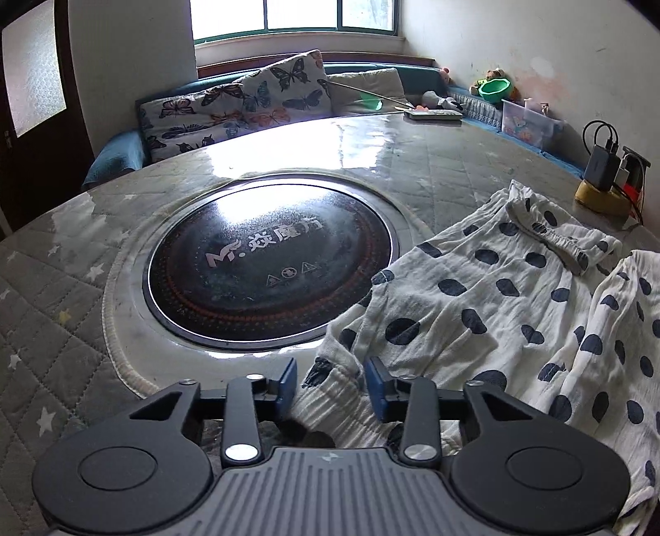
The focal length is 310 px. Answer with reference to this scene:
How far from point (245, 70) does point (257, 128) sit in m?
0.520

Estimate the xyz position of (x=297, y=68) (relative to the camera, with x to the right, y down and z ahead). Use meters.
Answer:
(-0.200, -1.252, 1.409)

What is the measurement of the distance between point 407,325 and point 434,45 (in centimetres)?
289.8

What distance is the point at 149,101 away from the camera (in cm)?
122.6

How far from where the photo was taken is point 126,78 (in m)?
1.122

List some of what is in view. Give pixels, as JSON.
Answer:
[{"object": "grey quilted star-print table", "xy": [49, 313]}, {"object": "round black glass cooktop", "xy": [268, 268]}]

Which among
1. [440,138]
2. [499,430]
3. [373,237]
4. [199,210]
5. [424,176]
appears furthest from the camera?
[440,138]

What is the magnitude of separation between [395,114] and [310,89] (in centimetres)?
121.1

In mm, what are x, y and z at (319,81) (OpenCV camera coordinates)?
(-78, -1206, 1493)

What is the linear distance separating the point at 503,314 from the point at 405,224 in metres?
0.127

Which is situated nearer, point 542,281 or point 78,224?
point 542,281

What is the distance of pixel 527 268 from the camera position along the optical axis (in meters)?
0.203

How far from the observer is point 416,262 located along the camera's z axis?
0.662 feet

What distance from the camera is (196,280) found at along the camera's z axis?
0.218 m

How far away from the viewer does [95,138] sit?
1230 millimetres

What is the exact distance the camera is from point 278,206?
0.290 m

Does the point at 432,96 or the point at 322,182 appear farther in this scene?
the point at 432,96

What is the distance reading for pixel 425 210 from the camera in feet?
0.941
